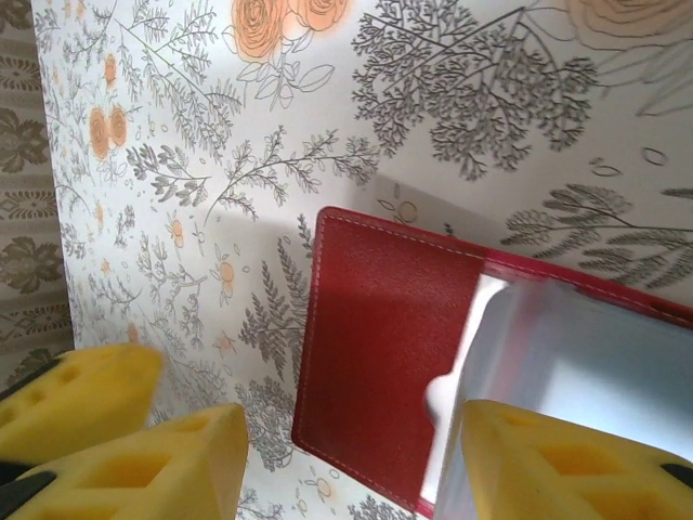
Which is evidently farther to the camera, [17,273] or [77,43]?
[17,273]

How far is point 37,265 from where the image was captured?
50.4 centimetres

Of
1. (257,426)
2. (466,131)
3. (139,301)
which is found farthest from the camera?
(139,301)

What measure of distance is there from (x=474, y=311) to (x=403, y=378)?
0.037 metres

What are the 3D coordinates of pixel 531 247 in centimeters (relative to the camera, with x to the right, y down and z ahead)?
(5.3, -0.4, 12.2)

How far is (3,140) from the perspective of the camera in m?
0.459

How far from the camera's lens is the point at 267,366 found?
22.2 centimetres

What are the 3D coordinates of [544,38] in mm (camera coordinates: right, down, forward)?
(52, -59, 111)

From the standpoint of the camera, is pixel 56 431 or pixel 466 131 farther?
pixel 56 431

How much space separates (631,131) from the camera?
0.102 m

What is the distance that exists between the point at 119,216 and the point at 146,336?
3.80 inches

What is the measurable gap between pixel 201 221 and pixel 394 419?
160 millimetres

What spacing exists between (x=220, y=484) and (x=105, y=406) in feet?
0.361

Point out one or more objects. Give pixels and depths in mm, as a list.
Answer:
- card holder [378, 346]: 148 mm

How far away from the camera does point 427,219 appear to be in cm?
14.4

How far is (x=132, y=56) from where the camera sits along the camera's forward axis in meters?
0.272

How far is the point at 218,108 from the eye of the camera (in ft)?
0.711

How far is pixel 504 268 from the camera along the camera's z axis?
120 millimetres
